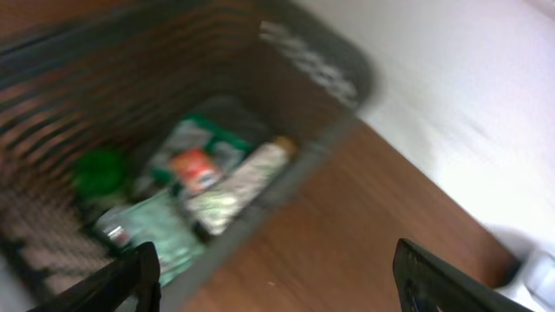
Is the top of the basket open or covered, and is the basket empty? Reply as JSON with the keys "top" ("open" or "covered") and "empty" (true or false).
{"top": "open", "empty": false}

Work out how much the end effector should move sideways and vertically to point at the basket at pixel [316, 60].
Right 5.5 cm, then up 1.7 cm.

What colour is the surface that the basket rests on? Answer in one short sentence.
The surface is brown.

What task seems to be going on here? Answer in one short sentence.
The gripper seems to be putting small items into a basket or taking them out.

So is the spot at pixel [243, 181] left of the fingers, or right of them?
Left.

